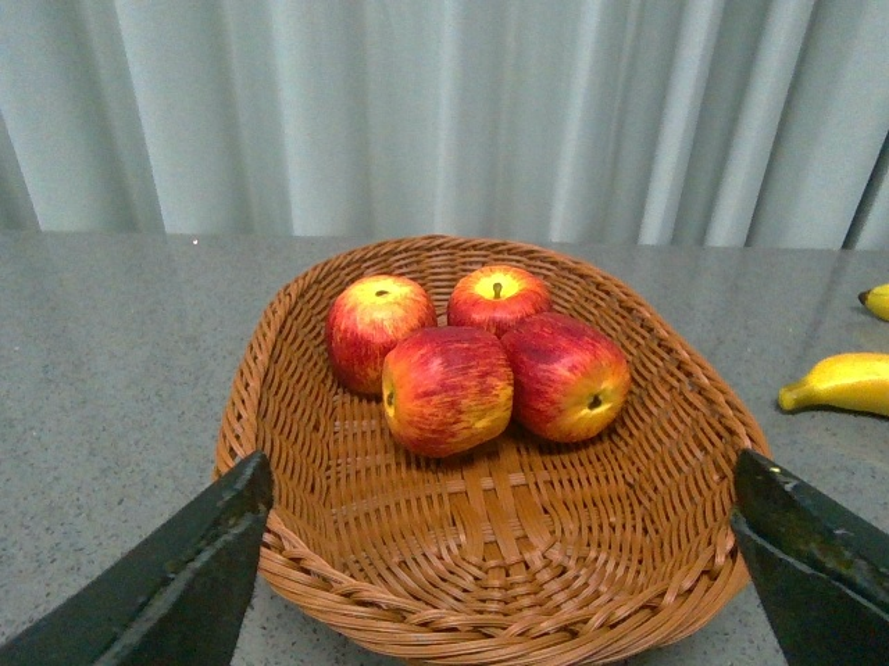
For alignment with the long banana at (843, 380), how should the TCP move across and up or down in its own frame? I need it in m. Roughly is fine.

0.25 m right, then 0.13 m down

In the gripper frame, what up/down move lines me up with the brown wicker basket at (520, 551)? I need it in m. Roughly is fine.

0.14 m down

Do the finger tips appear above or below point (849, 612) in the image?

above

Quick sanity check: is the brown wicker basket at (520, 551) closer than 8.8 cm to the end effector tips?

no

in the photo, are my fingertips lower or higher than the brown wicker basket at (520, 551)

higher

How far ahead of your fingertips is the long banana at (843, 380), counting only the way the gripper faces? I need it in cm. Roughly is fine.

22 cm

